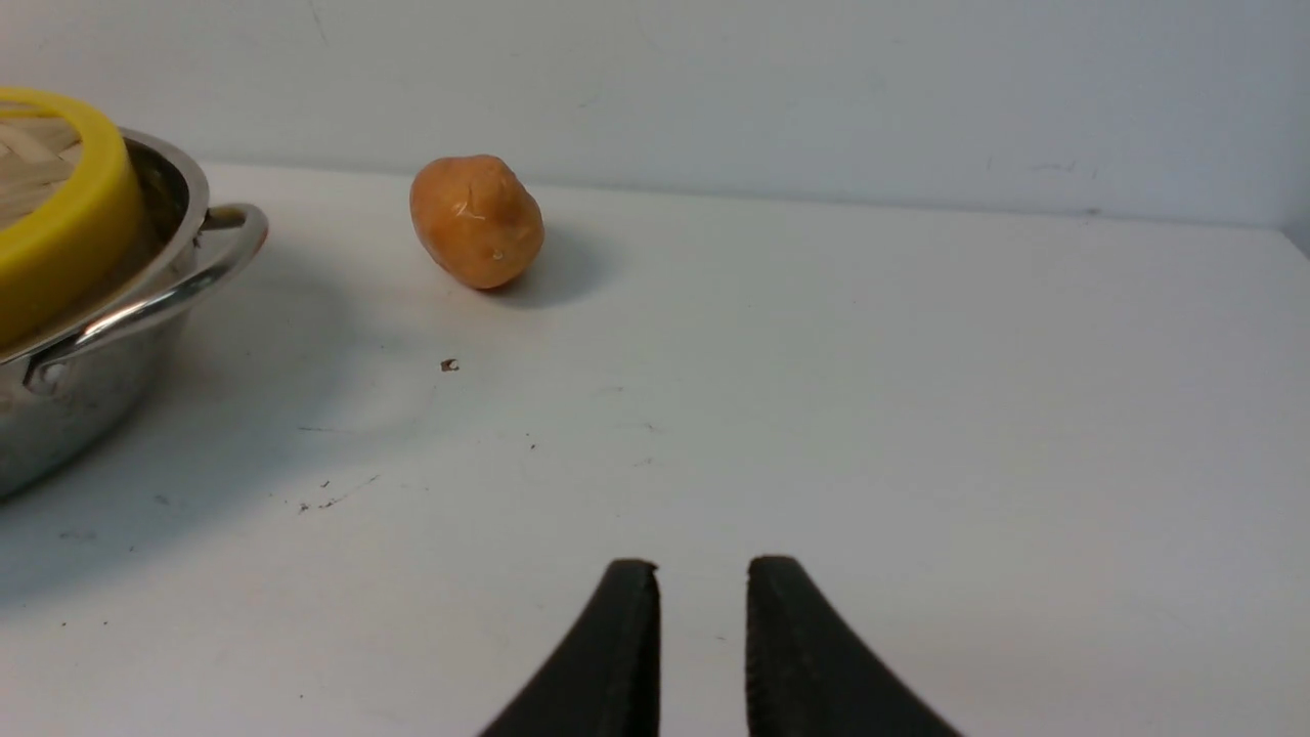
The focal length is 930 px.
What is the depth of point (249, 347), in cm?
43.8
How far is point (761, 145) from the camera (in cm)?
57.2
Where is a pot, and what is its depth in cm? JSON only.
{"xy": [79, 372], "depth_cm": 32.4}
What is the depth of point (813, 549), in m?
0.336
